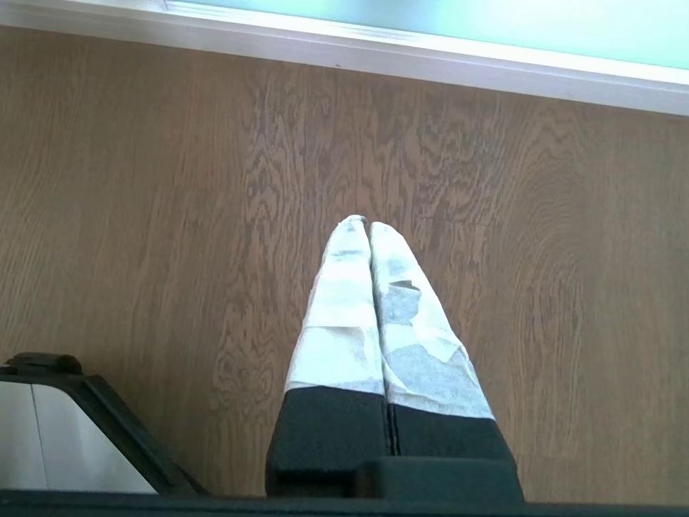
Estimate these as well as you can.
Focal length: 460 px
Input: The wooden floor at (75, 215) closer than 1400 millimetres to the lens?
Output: Yep
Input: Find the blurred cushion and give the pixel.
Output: No blurred cushion in view, so I can't say.
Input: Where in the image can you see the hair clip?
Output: I can't answer that: there isn't a hair clip in the photo.
